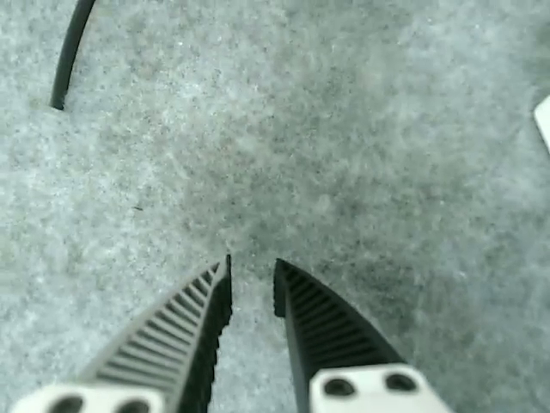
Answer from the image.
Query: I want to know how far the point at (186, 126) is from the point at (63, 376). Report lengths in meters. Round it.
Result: 0.10
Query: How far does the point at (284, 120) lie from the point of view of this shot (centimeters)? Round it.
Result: 13
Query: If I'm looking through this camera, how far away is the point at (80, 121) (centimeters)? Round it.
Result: 14
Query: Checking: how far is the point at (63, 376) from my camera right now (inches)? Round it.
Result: 5
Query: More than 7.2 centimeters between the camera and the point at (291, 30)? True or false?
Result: true
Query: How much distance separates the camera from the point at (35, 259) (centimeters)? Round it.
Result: 14
